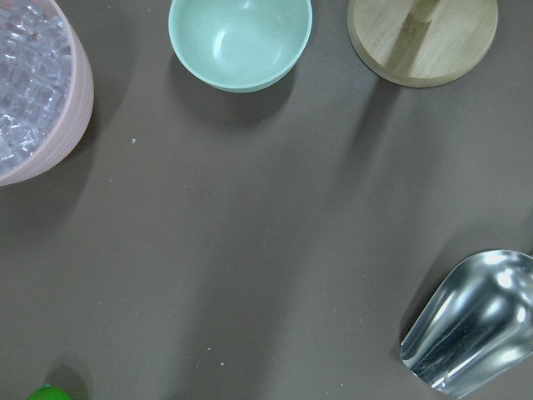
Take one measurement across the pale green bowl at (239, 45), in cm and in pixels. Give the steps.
Actual size ≈ 12.4 cm
Opposite edges: (172, 46), (305, 46)
Size in pixels = 305 - 172 = 133 px
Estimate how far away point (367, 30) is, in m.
0.40
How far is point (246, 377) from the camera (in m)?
0.38
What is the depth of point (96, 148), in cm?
41.5
